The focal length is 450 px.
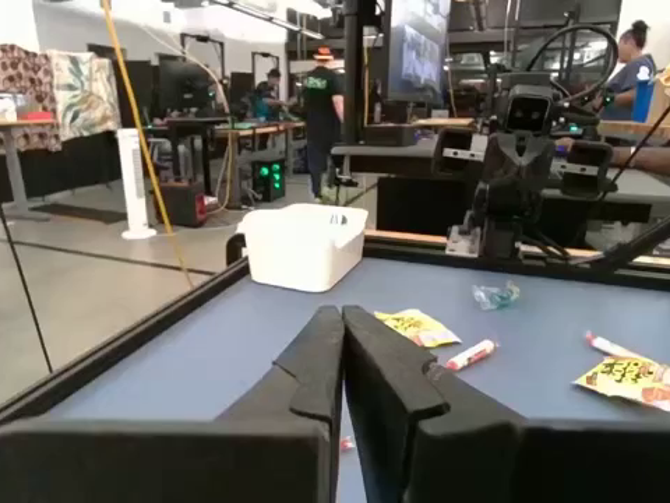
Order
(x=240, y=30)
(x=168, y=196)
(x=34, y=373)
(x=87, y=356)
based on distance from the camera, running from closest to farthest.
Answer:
(x=87, y=356), (x=34, y=373), (x=168, y=196), (x=240, y=30)

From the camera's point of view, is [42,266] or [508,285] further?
[42,266]

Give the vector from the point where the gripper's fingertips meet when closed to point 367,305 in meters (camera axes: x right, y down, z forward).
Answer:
(0.040, 0.049, 0.480)

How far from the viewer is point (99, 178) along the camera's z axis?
18.127 feet

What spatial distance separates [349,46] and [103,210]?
14.497 feet

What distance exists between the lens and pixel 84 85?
196.56 inches

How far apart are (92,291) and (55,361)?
863 millimetres

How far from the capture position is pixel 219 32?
528.6 cm

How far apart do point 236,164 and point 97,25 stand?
2.640 metres

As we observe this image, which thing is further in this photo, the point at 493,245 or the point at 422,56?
the point at 422,56

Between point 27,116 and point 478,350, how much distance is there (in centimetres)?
539.2

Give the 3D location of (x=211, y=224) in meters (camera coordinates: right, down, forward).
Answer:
(-1.197, -0.264, 4.301)

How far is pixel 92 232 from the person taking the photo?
399.4cm

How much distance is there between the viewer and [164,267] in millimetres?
3161

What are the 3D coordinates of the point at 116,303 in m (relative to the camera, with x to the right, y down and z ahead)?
(-1.286, 0.307, 2.561)

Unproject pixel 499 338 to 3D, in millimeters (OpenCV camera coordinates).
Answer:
(179, 96, 511)

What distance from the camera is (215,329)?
0.516 m

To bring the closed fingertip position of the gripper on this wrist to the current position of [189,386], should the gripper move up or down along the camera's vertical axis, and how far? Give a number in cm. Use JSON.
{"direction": "down", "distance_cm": 10.5}

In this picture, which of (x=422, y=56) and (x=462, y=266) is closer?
(x=462, y=266)

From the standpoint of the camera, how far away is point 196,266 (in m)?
3.206

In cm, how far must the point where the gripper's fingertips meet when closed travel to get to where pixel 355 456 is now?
25.8

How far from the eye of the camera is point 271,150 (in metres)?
5.252

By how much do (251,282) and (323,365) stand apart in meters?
0.596

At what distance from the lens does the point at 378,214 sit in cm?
138.5

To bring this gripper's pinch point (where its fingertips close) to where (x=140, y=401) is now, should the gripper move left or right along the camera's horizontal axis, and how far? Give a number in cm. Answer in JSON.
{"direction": "left", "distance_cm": 17.2}

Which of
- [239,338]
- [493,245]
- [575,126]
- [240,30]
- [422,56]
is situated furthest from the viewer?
[240,30]

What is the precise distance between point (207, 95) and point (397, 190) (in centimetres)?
377.3
